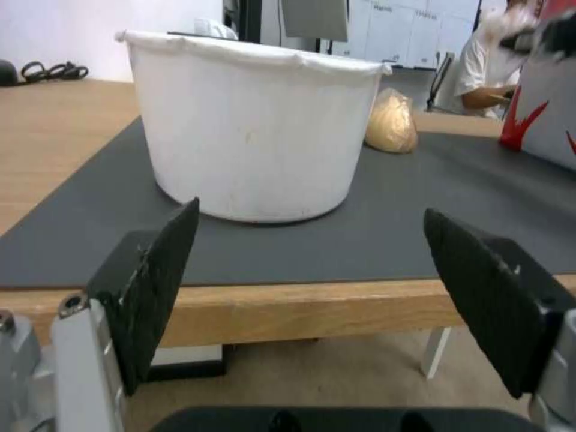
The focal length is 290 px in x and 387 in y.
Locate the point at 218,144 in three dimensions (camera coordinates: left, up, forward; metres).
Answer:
(0.047, 0.037, 0.198)

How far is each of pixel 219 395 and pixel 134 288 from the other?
3.521 ft

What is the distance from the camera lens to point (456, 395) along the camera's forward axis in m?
1.12

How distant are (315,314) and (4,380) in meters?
0.14

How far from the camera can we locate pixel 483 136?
2.053 feet

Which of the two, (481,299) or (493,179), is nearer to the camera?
(481,299)

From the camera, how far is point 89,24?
679mm

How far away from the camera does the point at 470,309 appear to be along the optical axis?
3.92 inches

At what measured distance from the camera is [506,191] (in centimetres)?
35.2

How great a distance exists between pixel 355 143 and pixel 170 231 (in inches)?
6.87

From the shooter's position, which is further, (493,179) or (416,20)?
(416,20)

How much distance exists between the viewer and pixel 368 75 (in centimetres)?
20.6

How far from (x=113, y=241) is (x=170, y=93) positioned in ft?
0.27

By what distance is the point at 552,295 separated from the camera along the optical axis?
7.6 centimetres

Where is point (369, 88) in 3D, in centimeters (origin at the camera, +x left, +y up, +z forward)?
(-6.1, 7.3, 21.8)

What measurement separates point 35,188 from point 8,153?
91mm

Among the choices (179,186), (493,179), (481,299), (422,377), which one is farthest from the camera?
(422,377)

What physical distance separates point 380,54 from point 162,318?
310.6cm

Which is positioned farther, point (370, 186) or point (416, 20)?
point (416, 20)

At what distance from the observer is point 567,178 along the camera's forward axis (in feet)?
1.38

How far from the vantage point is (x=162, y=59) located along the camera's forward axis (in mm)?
183

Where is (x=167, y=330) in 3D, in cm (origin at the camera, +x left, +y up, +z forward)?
(6.7, -4.7, 16.1)

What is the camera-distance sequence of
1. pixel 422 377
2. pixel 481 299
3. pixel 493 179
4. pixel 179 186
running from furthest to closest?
pixel 422 377 → pixel 493 179 → pixel 179 186 → pixel 481 299
